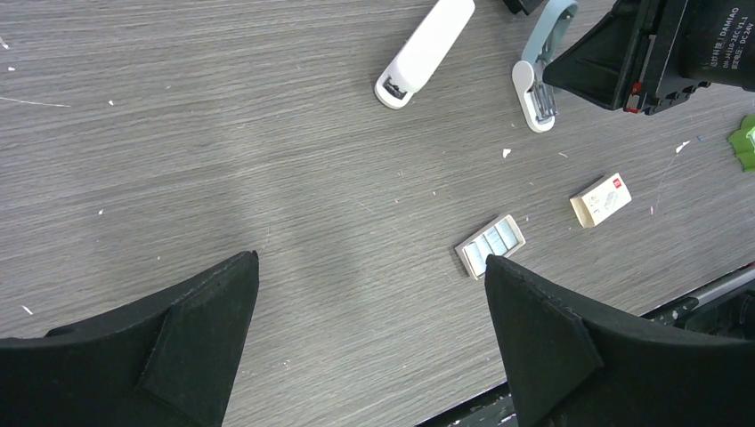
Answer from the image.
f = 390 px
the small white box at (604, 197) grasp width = 3.2 centimeters
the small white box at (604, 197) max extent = 5.7 centimeters
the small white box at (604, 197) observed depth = 35.8 centimeters
